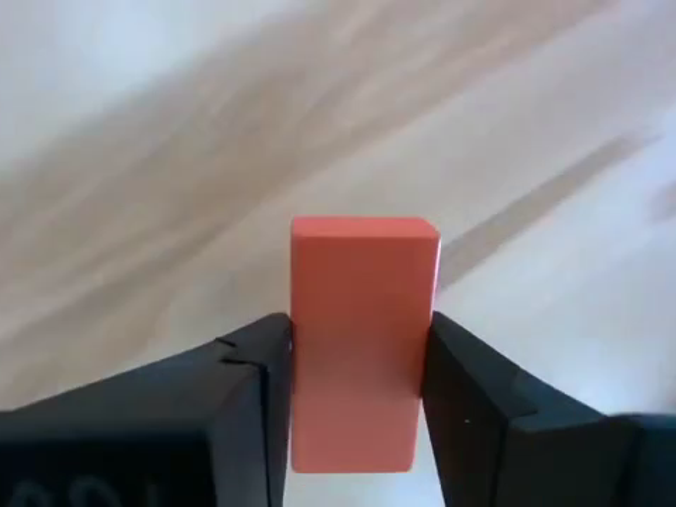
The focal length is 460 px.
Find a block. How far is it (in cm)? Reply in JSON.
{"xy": [364, 259], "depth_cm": 9.3}
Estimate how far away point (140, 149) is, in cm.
12.8
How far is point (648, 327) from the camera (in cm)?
17.5
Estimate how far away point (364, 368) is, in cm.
10.1
